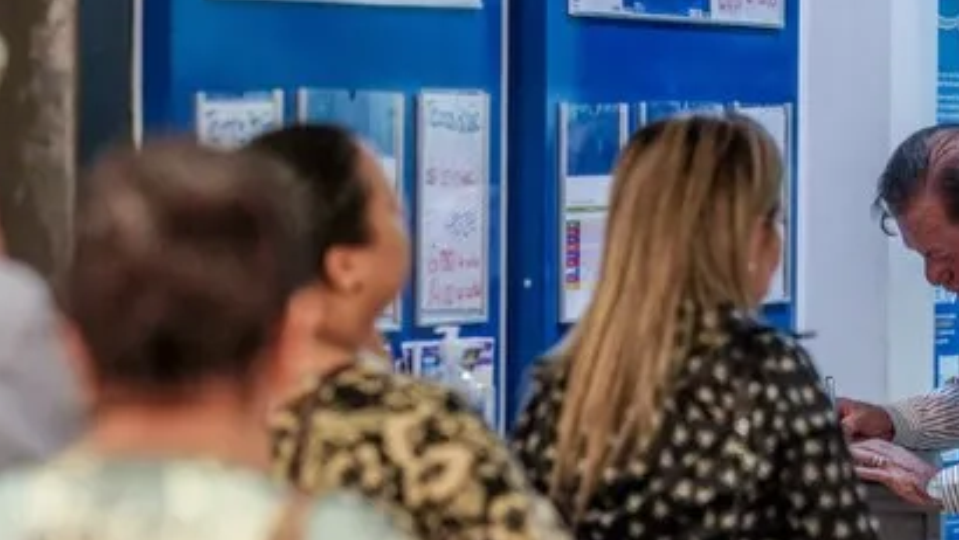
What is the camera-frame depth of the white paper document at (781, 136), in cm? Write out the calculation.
Edge pixels: (766, 104), (766, 303)
True span across the line of sight: about 39.4 cm
Span in pixels = 303 - 104 = 199 px
Focal length: about 5670 px
Distance = focal length * true span / span in pixels = 5670 * 39.4 / 199 = 1122.6 cm
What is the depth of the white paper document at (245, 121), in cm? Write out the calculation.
Edge pixels: (195, 119), (284, 116)
True span across the line of sight: about 13.6 cm
Span in pixels = sqrt((284 - 195)^2 + (119 - 116)^2) = 89 px
Distance = focal length * true span / span in pixels = 5670 * 13.6 / 89 = 866.4 cm
